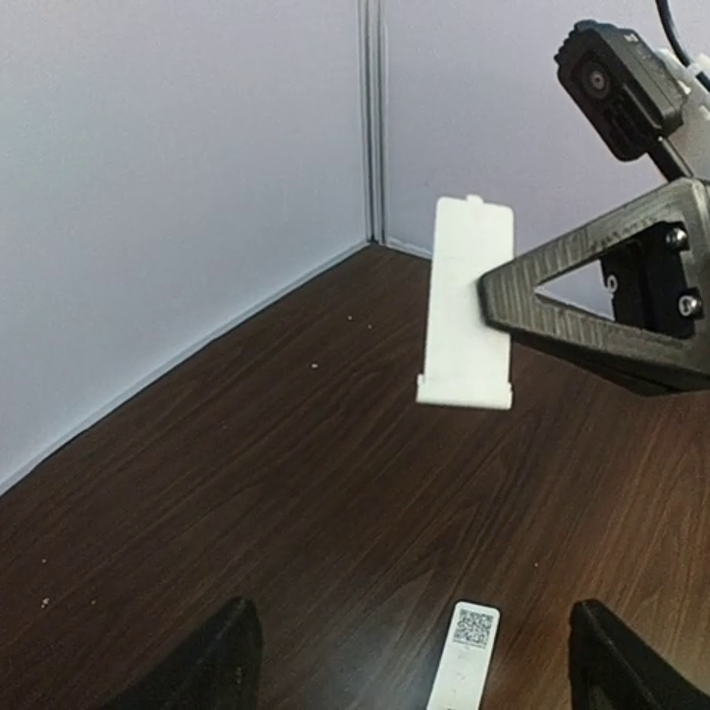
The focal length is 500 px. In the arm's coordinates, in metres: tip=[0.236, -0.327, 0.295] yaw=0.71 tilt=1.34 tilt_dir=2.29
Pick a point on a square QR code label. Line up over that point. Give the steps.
Square QR code label: at (474, 627)
Spot straight below the gripper: below the image
Error right in the image ~ 0.041 m
Error up in the image ~ 0.109 m
Image right, in the arm's axes = (cos(yaw), sin(yaw)) = (cos(0.71), sin(0.71)) = (0.758, 0.652)
Image up, in the arm's axes = (-sin(yaw), cos(yaw)) = (-0.652, 0.758)
Move = error right * image right + error up * image up = 0.041 * (0.758, 0.652) + 0.109 * (-0.652, 0.758) = (-0.040, 0.109) m
Goal = tip + move = (0.236, -0.327) + (-0.040, 0.109) = (0.196, -0.218) m
Distance to move = sqrt((-0.040)**2 + 0.109**2) = 0.116 m
Lined up to begin with (within 0.02 m)? 0.116 >= 0.02, so no
